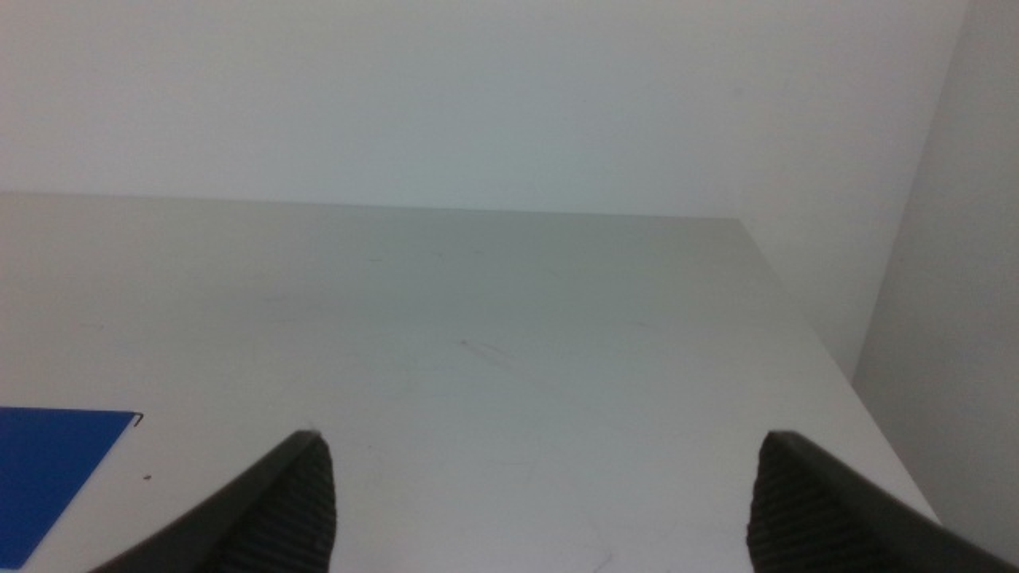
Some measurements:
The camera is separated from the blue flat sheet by 13.8 inches.
